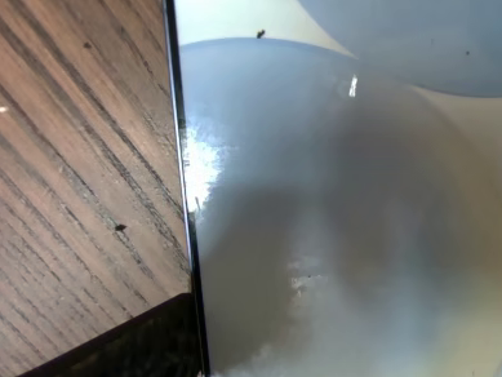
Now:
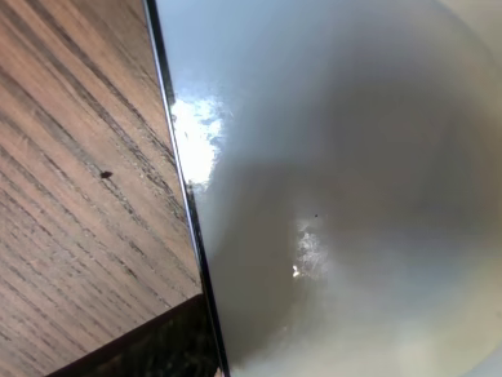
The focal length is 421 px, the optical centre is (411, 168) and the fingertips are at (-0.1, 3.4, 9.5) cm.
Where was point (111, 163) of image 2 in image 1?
[126, 217]
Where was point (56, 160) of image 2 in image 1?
[75, 212]
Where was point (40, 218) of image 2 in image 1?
[52, 264]
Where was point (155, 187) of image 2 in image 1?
[164, 241]
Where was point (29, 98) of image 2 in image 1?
[58, 157]
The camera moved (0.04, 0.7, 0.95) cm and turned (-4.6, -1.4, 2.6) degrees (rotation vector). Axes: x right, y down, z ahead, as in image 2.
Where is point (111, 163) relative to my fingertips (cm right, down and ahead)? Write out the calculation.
Match in image 1: (126, 217)
Lens distortion: small
Corrected for the turn = (126, 217) rotated by (4.6, 1.4, -2.6) degrees = (144, 195)
Shift in x = 144 − 111 = 33 px
Pixels from centre = 144 − 411 = -267 px
Depth = (focal length × move right − pixels from centre × move ahead) / shift = (421 × 0.04 − (-267) × 0.95) / 33 = (16.84 − (-253.65)) / 33 = 270.49 / 33 = 8.2 cm
Right of the camera = (x − centre x) × depth / focal length = (111 − 411) × 8.2 / 421 = -5.8 cm
Down from the camera = (y − centre y) × depth / focal length = (163 − 168) × 8.2 / 421 = -0.1 cm
Offset = (right, down, depth) − fingertips = (-5.8, -0.1, 8.2) − (-0.1, 3.4, 9.5) = (-5.7, -3.5, -1.3) cm
Between the fingers? no
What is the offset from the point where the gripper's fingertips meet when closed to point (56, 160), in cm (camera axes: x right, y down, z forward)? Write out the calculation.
Match in image 1: (75, 212)
Lens distortion: small
Corrected for the turn = (75, 212) rotated by (4.6, 1.4, -2.6) degrees = (95, 192)
Shift in x = 95 − 56 = 39 px
Pixels from centre = 95 − 411 = -316 px
Depth = (focal length × move right − pixels from centre × move ahead) / shift = (421 × 0.04 − (-316) × 0.95) / 39 = (16.84 − (-300.2)) / 39 = 317.04 / 39 = 8.1 cm
Right of the camera ≈ -7.0 cm
Down from the camera ≈ -0.2 cm
Offset = (right, down, depth) − fingertips = (-7.0, -0.2, 8.1) − (-0.1, 3.4, 9.5) = (-6.9, -3.6, -1.4) cm
Between the fingers? no
